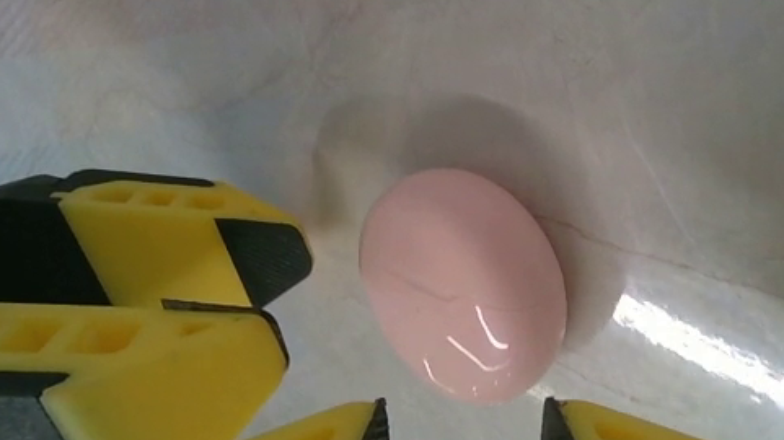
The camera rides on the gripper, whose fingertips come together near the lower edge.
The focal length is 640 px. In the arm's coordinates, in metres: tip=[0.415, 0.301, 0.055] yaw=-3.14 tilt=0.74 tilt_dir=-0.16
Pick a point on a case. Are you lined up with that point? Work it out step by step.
Case: pixel (465, 282)
Going straight down, the gripper lands at: (609, 320)
Gap right in the picture ≈ -0.018 m
Gap up in the picture ≈ 0.009 m
Picture right, in the arm's axes = (cos(yaw), sin(yaw)) = (cos(-3.14), sin(-3.14)) = (-1.000, -0.002)
Picture up, in the arm's axes = (-sin(yaw), cos(yaw)) = (0.002, -1.000)
Move = gap right × picture right + gap up × picture up = -0.018 × (-1.000, -0.002) + 0.009 × (0.002, -1.000) = (0.018, -0.009) m
Goal = tip + move = (0.415, 0.301) + (0.018, -0.009) = (0.433, 0.292) m
Length of the move = √(0.018² + (-0.009)²) = 0.02012 m
Lined up (within 0.02 m)? 0.02012 ≥ 0.02, so no
